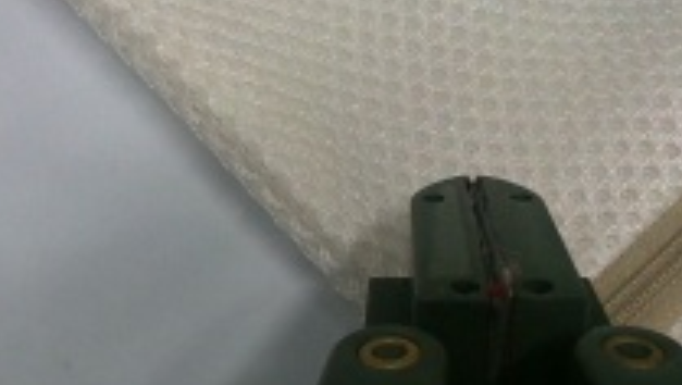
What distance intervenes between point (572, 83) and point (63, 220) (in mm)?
90

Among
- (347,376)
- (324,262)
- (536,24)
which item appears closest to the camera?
(347,376)

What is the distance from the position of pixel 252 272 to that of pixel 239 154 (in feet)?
0.064

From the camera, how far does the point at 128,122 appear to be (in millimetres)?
123

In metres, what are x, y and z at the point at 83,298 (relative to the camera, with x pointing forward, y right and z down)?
(0.112, -0.039, 0.016)

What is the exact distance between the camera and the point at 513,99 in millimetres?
125

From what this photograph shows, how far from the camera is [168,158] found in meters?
0.121

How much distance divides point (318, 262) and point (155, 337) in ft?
0.089

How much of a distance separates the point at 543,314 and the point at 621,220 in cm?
3.3

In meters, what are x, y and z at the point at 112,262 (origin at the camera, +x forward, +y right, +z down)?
(0.114, -0.035, 0.011)

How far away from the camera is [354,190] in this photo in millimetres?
111

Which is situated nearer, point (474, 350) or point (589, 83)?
point (474, 350)

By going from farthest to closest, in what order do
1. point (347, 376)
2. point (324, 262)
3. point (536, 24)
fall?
point (536, 24) → point (324, 262) → point (347, 376)

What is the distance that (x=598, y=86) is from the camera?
0.125 meters

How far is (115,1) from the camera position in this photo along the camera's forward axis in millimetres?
127

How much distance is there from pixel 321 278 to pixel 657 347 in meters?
0.057

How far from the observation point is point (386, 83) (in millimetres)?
126

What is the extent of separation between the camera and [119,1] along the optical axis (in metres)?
0.127

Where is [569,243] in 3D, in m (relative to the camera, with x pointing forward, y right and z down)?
(0.098, 0.032, 0.007)

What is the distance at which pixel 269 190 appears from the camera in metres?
0.115

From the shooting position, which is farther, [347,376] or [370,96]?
[370,96]

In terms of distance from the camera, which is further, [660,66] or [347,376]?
[660,66]
